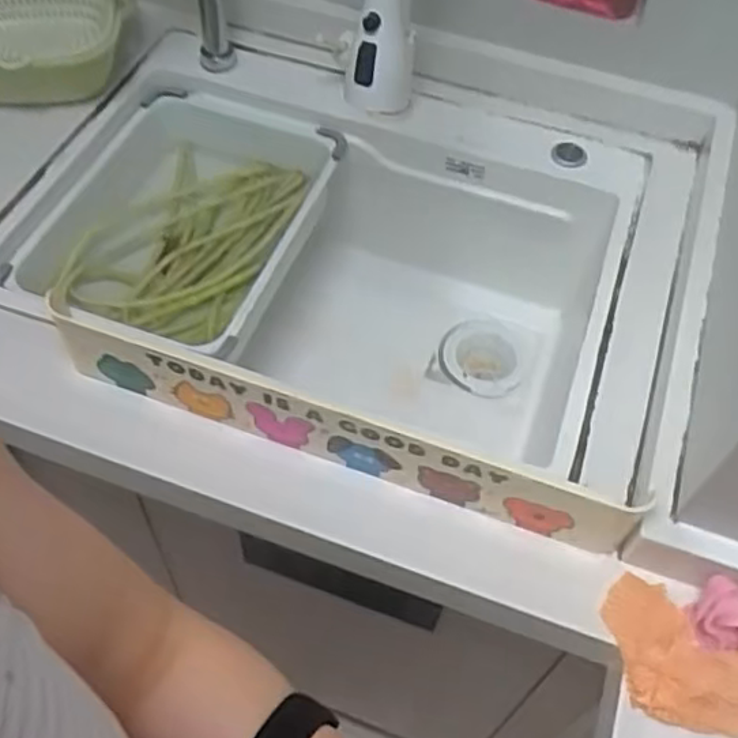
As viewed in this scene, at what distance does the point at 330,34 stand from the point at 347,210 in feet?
0.667

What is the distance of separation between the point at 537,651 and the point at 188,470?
378mm

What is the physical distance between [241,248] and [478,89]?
0.319 meters

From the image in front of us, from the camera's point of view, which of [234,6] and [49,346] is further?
[234,6]

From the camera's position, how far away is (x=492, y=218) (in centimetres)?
93.2

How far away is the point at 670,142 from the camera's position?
0.862 meters

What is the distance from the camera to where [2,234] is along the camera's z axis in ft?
2.575

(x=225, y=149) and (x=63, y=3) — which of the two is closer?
(x=63, y=3)

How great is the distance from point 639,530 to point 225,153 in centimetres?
64.4

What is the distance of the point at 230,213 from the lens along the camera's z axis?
91.2cm

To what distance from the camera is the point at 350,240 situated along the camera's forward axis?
3.362 ft

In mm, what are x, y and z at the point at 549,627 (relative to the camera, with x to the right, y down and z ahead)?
(133, 190, 611)

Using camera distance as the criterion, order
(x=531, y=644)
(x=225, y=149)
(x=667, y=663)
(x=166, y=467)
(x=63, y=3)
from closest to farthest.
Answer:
(x=667, y=663), (x=166, y=467), (x=531, y=644), (x=63, y=3), (x=225, y=149)

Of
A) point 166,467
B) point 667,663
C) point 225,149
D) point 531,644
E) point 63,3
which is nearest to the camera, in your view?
point 667,663

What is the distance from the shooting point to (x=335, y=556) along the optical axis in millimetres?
639

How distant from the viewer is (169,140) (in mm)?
962

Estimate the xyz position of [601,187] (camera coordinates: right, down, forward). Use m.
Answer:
(0.245, -0.192, 0.860)

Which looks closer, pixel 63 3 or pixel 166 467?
pixel 166 467

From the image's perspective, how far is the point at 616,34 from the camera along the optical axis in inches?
32.36

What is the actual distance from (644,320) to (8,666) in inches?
36.08

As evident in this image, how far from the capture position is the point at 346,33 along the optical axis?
2.903 feet

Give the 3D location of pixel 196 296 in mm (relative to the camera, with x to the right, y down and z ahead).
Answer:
(-179, -76, 850)

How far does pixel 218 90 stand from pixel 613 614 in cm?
68.7
